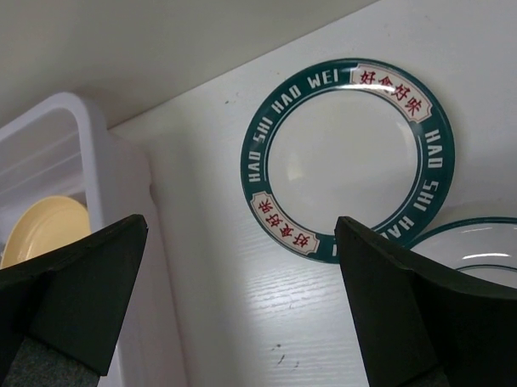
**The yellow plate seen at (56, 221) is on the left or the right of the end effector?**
Left

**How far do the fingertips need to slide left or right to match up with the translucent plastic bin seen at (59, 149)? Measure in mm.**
214 millimetres left

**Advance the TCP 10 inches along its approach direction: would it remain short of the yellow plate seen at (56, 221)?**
No

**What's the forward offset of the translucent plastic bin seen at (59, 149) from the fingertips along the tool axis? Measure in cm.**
About 19 centimetres

